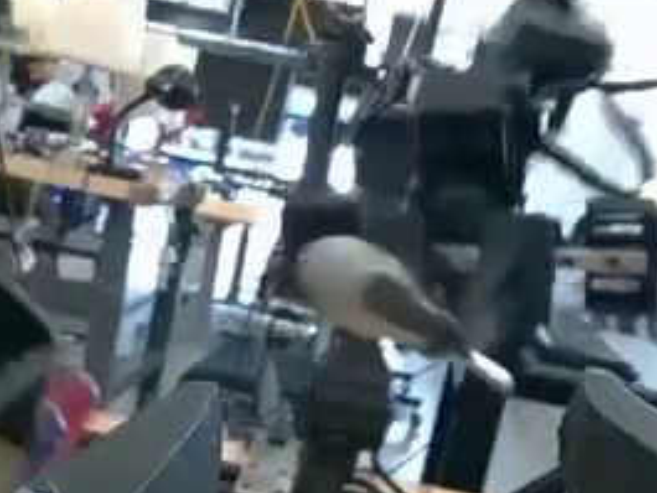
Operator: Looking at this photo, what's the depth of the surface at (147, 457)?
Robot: The surface at (147, 457) sits 78 mm from the camera.
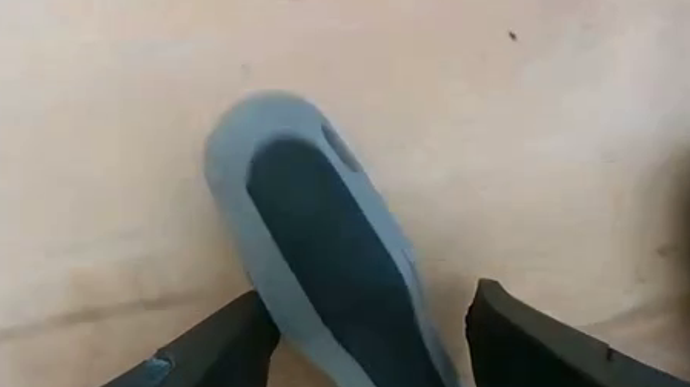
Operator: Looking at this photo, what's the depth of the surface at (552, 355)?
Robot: The surface at (552, 355) sits 73 mm from the camera.
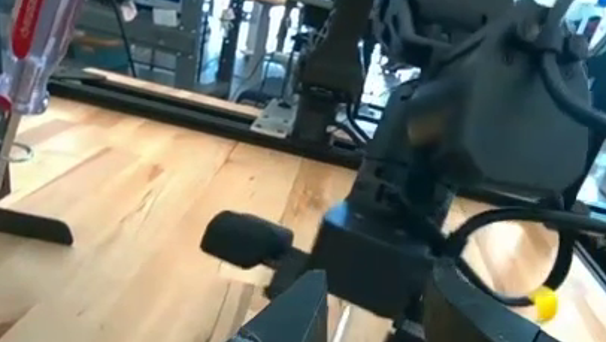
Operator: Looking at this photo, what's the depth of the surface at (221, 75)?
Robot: The surface at (221, 75) sits 2628 mm from the camera.
